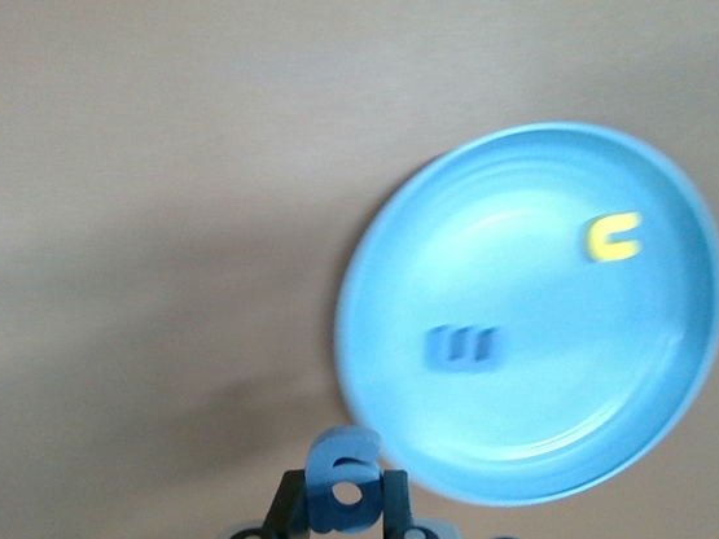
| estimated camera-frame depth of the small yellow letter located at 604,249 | 25.4 centimeters. |
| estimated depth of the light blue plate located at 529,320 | 26.7 centimeters. |
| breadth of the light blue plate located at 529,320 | 19.7 centimeters. |
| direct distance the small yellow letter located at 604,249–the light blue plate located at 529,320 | 5.2 centimeters. |
